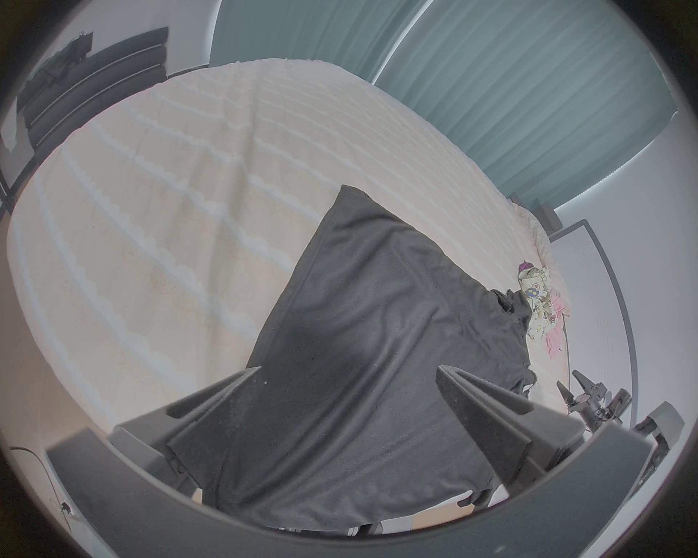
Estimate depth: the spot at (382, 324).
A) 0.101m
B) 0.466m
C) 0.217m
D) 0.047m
C

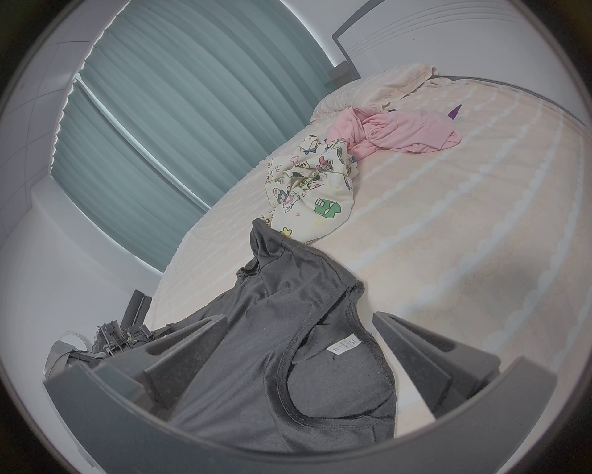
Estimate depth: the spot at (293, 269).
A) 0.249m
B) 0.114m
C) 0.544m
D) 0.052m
A

